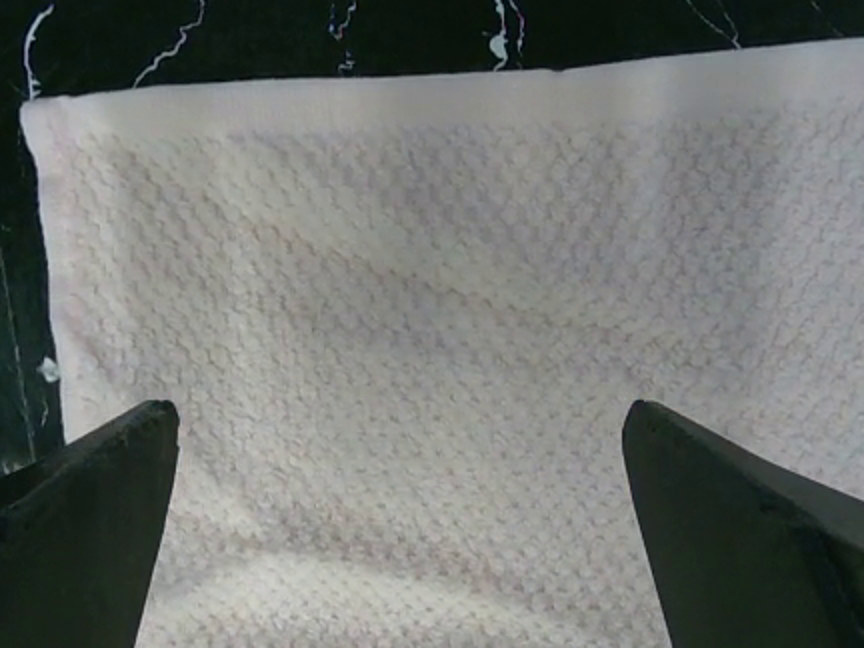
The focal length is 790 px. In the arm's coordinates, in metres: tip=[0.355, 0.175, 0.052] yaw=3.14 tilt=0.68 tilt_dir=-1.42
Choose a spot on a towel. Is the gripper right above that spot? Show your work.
Towel: pixel (403, 293)
Where the gripper would land: (422, 366)
Offset right in the image ≈ -0.004 m
Offset up in the image ≈ 0.019 m
Image right, in the arm's axes = (cos(yaw), sin(yaw)) = (cos(3.14), sin(3.14)) = (-1.000, 0.002)
Image up, in the arm's axes = (-sin(yaw), cos(yaw)) = (-0.002, -1.000)
Move = offset right · image right + offset up · image up = -0.004 · (-1.000, 0.002) + 0.019 · (-0.002, -1.000) = (0.004, -0.019) m
Target = tip + move = (0.355, 0.175) + (0.004, -0.019) = (0.359, 0.156) m
Distance to move = √(0.004² + (-0.019)²) = 0.019 m
Lined up (within 0.02 m)? 0.019 < 0.02, so yes
